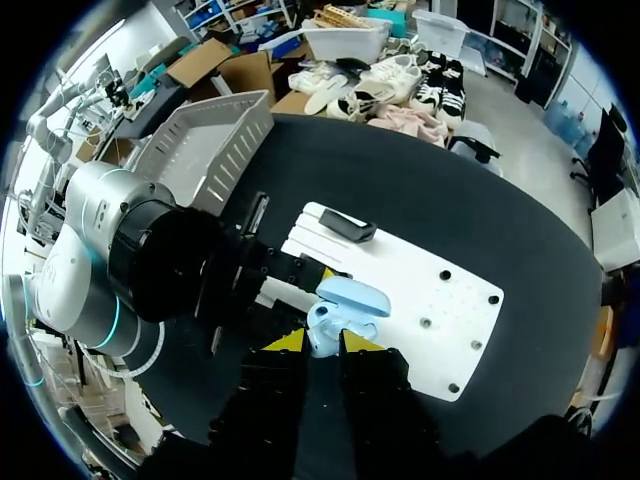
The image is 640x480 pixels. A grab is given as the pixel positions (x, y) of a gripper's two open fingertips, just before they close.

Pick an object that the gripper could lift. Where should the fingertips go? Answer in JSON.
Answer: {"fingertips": [[340, 247], [355, 216]]}

